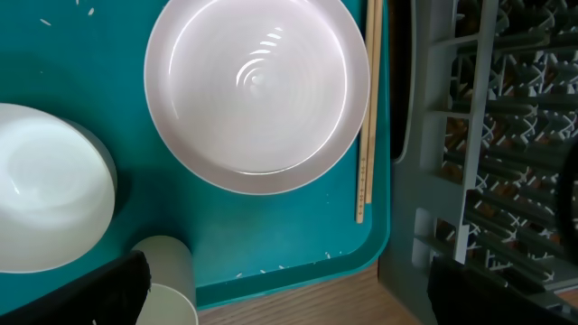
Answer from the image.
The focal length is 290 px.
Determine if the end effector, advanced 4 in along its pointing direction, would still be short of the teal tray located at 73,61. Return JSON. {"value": true}
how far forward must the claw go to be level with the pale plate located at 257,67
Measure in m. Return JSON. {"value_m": 0.193}
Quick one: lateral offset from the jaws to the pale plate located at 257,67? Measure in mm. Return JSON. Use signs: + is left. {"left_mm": 27}
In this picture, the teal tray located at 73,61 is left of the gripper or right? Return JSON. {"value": "left"}
